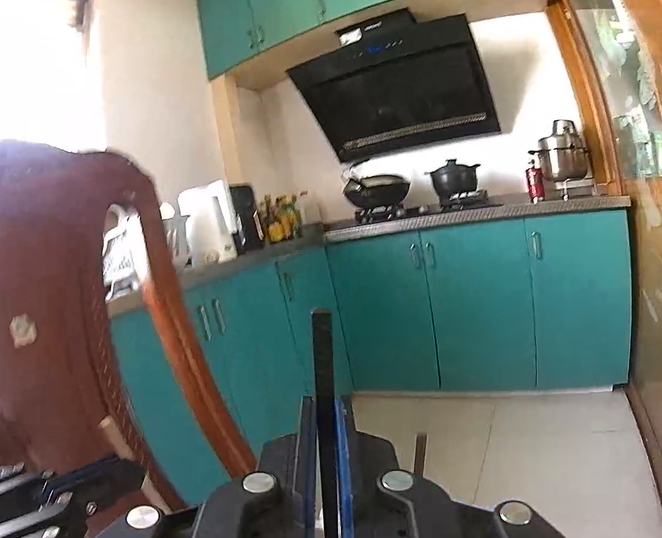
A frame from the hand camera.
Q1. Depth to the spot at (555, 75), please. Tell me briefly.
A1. Relative to the camera, the spot at (555, 75) sits at a depth of 1.52 m.

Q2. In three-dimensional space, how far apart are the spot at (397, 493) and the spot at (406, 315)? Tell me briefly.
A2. The Euclidean distance from the spot at (397, 493) to the spot at (406, 315) measures 1.55 m.

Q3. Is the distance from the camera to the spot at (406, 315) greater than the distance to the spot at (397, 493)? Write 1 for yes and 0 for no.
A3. 1

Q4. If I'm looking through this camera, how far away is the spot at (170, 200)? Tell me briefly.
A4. The range from the camera to the spot at (170, 200) is 1.58 m.

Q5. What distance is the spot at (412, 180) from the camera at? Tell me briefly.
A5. The estimated depth of the spot at (412, 180) from the camera is 1.93 m.

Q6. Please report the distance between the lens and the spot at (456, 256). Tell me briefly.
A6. Relative to the camera, the spot at (456, 256) sits at a depth of 1.44 m.

